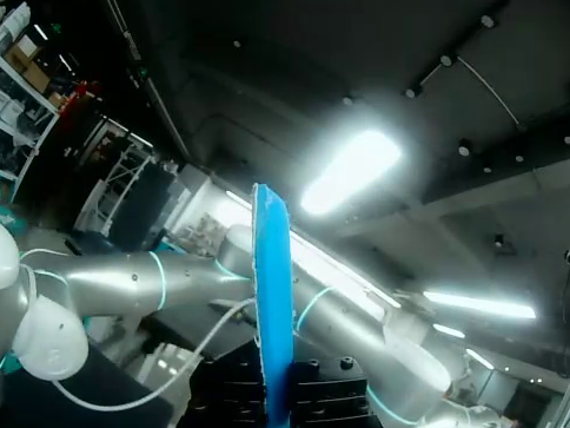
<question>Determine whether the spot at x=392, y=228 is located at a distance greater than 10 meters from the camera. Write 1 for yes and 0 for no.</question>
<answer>0</answer>
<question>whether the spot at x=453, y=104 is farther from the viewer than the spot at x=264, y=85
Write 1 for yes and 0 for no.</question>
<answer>0</answer>
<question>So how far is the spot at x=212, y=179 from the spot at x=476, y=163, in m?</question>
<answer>Estimated: 5.77 meters.</answer>
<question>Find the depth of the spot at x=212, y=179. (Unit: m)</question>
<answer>Somewhere near 6.28 meters.</answer>
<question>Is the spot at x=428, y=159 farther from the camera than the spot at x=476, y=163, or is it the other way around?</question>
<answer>That would be the spot at x=428, y=159.</answer>
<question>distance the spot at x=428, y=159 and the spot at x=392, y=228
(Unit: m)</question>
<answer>Best guess: 1.92 meters.</answer>
